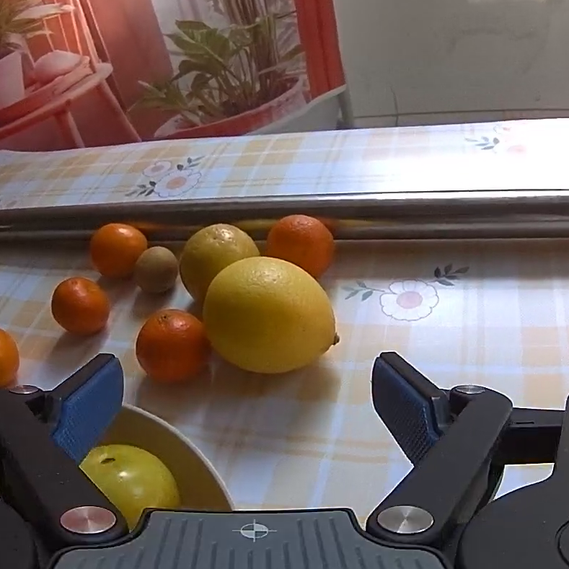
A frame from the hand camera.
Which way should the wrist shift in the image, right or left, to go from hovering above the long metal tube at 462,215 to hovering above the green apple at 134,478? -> left
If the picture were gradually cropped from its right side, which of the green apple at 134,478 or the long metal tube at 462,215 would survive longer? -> the green apple
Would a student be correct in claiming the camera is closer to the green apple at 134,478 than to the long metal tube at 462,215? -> yes
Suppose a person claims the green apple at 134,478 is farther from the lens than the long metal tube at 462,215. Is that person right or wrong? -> wrong
